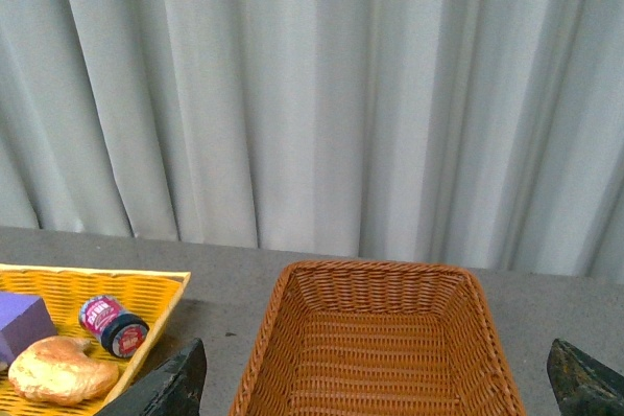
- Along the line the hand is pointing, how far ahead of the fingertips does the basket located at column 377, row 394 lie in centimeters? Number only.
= 22.0
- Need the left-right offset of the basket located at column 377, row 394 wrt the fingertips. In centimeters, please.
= right by 3.5
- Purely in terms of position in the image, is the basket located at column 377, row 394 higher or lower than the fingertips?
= lower
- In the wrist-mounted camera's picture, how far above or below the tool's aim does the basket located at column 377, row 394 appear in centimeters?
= down by 26.4
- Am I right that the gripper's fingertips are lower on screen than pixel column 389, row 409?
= no
